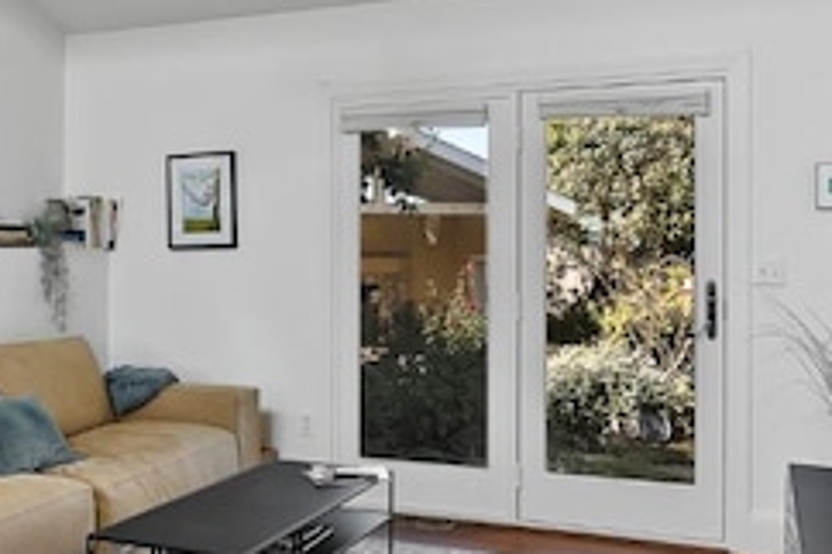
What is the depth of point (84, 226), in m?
5.414
